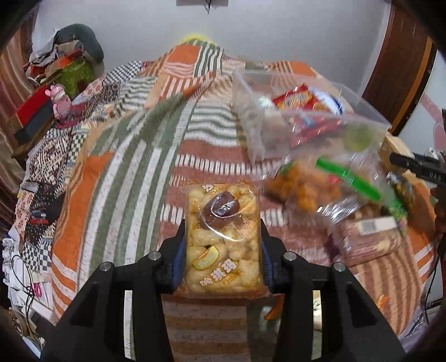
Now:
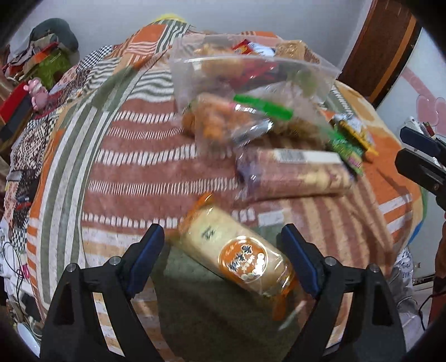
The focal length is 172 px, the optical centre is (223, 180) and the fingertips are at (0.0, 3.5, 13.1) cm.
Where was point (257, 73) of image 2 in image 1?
[326, 127]
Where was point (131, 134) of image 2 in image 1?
[200, 186]
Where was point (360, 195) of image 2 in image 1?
[403, 250]
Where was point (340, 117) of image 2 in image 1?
[394, 178]
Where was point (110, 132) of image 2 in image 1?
[174, 182]
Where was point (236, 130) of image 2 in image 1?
[330, 204]
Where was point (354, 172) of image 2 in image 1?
[402, 233]
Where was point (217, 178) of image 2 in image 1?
[307, 248]
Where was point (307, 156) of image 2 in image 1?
[376, 224]
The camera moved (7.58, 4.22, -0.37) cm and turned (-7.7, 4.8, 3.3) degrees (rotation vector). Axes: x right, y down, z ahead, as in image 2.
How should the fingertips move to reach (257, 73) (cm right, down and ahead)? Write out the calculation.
Match in image 1: (326, 127)
Lens distortion: too large to triangulate
Depth ≈ 18.6 cm
Right of the camera ≈ 4.4 cm
Down from the camera ≈ -13.6 cm
Offset = (right, down, depth) - fingertips = (4.4, -13.6, 18.6) - (0.0, 3.5, 13.1) = (4.4, -17.1, 5.5) cm
Would closing now pinch that exact spot? no
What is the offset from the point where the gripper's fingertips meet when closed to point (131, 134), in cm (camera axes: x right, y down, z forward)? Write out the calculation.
Match in image 1: (200, 186)
Lens distortion: too large to triangulate
Depth ≈ 19.0 cm
Right of the camera ≈ -11.6 cm
Down from the camera ≈ -5.8 cm
Offset = (right, down, depth) - fingertips = (-11.6, -5.8, 19.0) - (0.0, 3.5, 13.1) = (-11.6, -9.3, 5.9) cm
Would closing now pinch that exact spot? no
